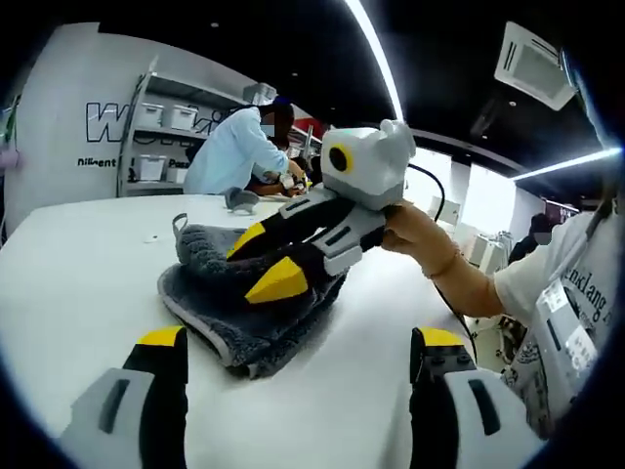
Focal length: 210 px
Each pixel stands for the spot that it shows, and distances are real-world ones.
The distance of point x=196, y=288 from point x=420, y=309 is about 0.331 metres.
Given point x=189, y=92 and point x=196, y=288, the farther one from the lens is point x=189, y=92.
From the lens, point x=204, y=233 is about 0.210 metres away.
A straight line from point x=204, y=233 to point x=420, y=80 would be 3.585 metres long.
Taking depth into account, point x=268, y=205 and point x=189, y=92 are 2.028 metres apart.
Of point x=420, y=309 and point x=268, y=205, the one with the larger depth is point x=268, y=205.
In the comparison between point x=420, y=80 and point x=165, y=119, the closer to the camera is point x=165, y=119.
